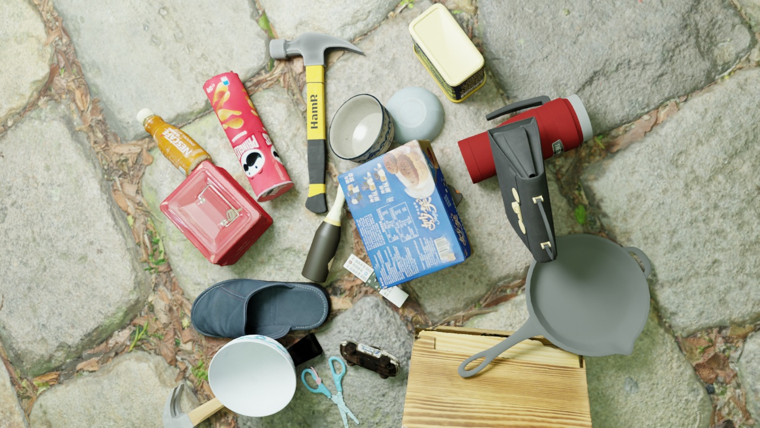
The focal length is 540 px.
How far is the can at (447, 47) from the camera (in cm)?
89.7
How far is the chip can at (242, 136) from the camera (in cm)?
97.8
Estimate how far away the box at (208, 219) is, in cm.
98.1
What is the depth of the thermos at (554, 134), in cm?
88.7
